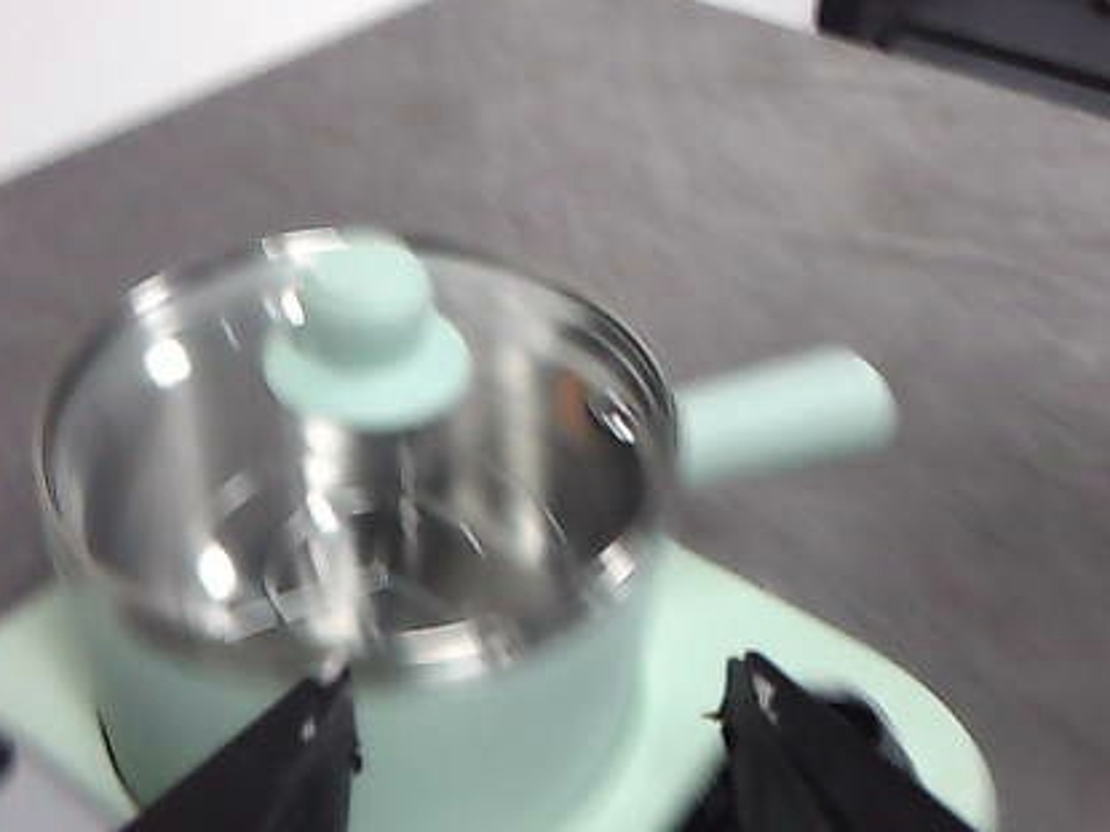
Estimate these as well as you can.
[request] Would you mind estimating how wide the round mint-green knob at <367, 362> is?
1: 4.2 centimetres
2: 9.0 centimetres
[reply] 1
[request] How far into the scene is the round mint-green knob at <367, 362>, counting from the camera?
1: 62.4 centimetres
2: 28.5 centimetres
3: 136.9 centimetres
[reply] 2
